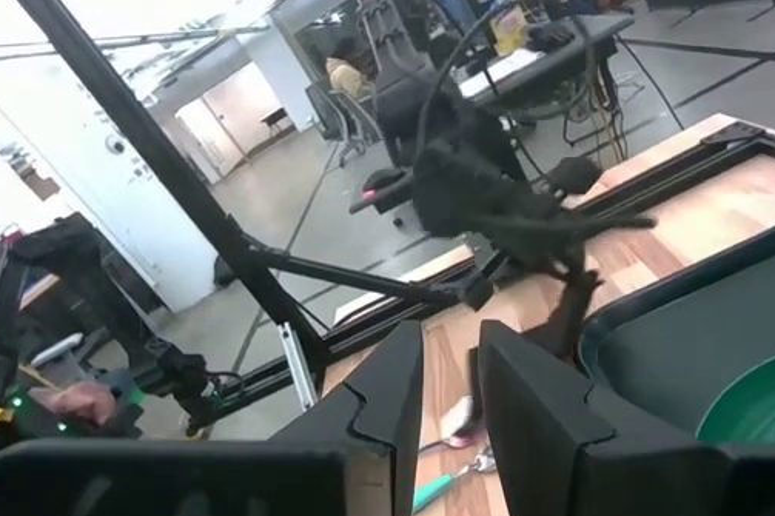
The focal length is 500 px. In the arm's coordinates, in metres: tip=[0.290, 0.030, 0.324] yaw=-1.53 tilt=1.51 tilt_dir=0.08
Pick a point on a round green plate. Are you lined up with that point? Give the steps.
Round green plate: at (748, 413)
Where the gripper would land if lowered straight down: below the image
Error right in the image: about 0.129 m
Error up in the image: about 0.205 m
Image right, in the arm's axes = (cos(yaw), sin(yaw)) = (cos(-1.53), sin(-1.53)) = (0.041, -0.999)
Image up, in the arm's axes = (-sin(yaw), cos(yaw)) = (0.999, 0.041)
Move = error right * image right + error up * image up = 0.129 * (0.041, -0.999) + 0.205 * (0.999, 0.041) = (0.210, -0.120) m
Goal = tip + move = (0.290, 0.030) + (0.210, -0.120) = (0.500, -0.090) m
Length of the move = sqrt(0.210^2 + (-0.120)^2) = 0.242 m
Lined up (within 0.02 m)? 0.242 >= 0.02, so no
